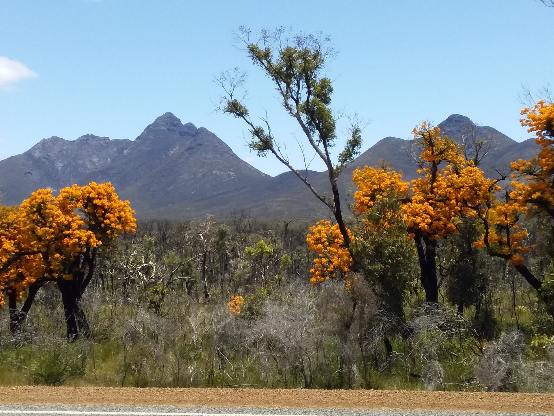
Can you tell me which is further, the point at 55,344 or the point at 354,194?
the point at 354,194

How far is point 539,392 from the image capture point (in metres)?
10.8

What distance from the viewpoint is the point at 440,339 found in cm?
1401

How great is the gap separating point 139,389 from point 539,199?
13.6m

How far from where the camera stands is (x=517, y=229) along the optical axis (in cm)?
1797

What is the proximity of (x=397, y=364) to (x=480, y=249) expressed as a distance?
6731mm

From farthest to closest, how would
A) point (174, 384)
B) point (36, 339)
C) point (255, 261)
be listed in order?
point (255, 261), point (36, 339), point (174, 384)

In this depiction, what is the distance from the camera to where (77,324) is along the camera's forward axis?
17844mm

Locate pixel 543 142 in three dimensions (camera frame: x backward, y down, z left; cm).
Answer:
(-1536, -210, -857)

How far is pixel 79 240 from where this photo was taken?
16.7m

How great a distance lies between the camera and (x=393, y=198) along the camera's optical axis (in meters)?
15.6

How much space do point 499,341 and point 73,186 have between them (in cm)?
1503

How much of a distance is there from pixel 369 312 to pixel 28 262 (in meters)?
12.1

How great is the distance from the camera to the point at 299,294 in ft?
63.8

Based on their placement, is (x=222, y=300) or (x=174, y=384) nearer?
(x=174, y=384)

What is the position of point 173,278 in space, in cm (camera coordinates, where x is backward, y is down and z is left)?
(-3556, 524, 769)

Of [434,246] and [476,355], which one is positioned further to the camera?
[434,246]

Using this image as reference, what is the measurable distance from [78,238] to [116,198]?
7.15 ft

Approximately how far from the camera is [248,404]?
27.7ft

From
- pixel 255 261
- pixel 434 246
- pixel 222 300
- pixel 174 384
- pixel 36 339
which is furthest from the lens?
pixel 255 261

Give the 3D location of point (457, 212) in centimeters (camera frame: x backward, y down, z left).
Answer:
(-1752, 18, -664)

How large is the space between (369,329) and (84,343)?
9008 millimetres

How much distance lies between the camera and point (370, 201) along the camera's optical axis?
17.5 metres
